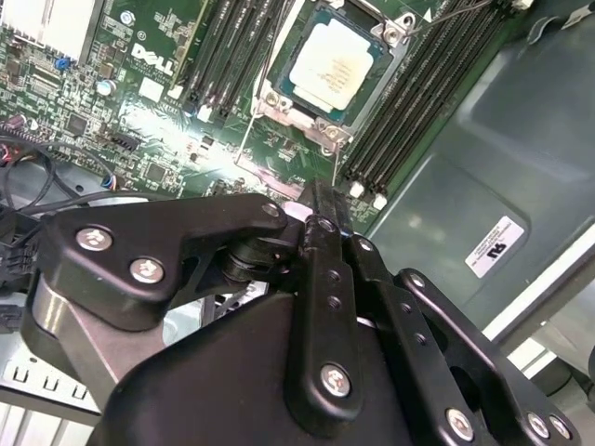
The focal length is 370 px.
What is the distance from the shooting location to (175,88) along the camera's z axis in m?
0.22

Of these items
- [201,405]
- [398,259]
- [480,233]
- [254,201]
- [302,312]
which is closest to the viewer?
[201,405]

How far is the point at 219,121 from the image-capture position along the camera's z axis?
0.772 ft

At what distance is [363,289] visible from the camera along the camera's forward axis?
0.348ft

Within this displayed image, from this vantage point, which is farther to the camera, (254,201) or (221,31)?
(221,31)

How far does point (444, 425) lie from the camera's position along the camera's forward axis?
64mm

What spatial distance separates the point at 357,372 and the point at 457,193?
0.598 ft

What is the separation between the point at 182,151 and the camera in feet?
0.86

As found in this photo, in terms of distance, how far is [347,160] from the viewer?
27.0cm

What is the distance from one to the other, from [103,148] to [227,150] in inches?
3.42

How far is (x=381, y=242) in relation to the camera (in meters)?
0.28

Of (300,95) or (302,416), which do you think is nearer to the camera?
(302,416)

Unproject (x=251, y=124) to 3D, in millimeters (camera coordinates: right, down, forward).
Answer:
(-31, -67, 255)

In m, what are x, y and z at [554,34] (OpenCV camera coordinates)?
(0.148, -0.106, 0.208)

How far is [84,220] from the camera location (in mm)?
73

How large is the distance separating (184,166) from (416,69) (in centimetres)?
17.4

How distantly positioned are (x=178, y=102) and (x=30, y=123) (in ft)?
0.34

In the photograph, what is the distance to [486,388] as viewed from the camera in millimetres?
92

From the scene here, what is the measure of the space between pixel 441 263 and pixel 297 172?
0.12 metres

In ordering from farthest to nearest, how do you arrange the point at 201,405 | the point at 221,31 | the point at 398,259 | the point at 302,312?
the point at 398,259 → the point at 221,31 → the point at 302,312 → the point at 201,405

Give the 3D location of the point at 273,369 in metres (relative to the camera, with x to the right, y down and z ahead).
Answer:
(-0.004, 0.027, 0.068)

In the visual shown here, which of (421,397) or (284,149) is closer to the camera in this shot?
(421,397)

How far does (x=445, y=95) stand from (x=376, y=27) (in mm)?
67
